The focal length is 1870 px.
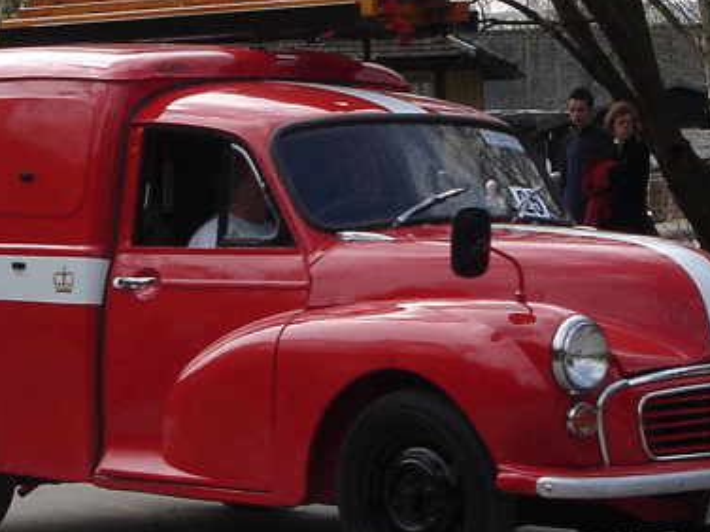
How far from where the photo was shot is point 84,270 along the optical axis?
8.02m

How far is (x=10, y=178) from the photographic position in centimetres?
841

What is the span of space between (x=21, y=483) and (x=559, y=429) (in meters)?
3.25

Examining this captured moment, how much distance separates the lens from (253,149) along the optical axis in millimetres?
7636

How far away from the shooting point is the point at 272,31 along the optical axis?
28.9 ft

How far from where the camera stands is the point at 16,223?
8.38 meters

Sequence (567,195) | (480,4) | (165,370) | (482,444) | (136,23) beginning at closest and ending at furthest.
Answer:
(482,444) → (165,370) → (136,23) → (567,195) → (480,4)

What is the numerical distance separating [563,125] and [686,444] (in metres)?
25.8

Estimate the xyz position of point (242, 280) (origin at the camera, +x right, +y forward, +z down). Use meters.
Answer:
(-0.45, 7.48, 0.06)

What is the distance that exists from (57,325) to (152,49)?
4.30 feet

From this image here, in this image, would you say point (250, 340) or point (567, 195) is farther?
point (567, 195)

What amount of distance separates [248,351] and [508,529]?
4.46 feet

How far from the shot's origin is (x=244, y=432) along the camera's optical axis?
718cm

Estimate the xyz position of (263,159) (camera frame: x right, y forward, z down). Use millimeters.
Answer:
(-373, 7597, -434)

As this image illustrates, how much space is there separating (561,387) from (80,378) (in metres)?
2.55

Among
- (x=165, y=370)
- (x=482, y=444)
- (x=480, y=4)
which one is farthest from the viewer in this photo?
(x=480, y=4)

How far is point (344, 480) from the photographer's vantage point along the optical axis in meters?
6.78

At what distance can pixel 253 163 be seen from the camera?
7640mm

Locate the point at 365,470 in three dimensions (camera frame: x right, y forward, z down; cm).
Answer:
(4, 675, 74)

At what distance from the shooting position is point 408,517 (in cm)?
666

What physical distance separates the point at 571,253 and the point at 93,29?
11.2ft

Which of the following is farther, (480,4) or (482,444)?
(480,4)

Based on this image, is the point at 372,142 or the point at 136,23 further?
the point at 136,23
